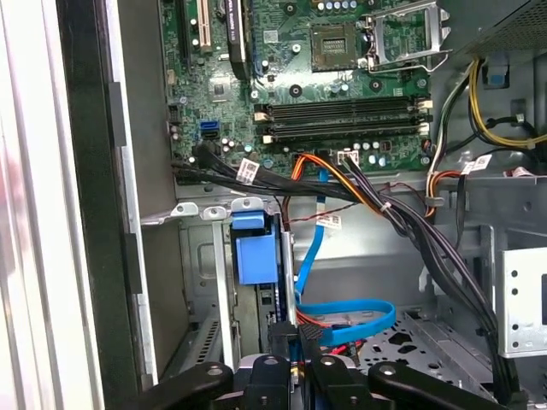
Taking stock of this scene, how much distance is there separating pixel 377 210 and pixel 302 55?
16.0 centimetres

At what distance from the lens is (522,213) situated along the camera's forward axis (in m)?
0.209

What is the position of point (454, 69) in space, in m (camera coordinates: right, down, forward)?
(0.175, -0.134, 0.322)

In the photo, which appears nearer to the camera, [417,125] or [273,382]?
[273,382]

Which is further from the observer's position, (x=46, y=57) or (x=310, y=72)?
(x=310, y=72)

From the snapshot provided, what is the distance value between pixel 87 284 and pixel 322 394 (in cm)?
13.0

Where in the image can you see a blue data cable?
[344, 305]

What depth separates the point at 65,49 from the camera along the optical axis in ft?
0.526

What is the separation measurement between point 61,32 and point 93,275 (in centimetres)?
11.8

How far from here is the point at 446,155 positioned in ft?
1.076

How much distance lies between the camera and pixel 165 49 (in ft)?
1.030

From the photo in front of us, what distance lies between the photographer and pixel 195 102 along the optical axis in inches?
12.44

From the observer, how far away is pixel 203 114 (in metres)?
0.317

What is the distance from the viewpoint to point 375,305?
0.198 meters

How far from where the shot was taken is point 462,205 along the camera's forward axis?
0.846 ft

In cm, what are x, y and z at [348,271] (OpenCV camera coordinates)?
(7.9, 6.4, 34.7)

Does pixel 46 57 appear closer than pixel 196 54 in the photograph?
Yes
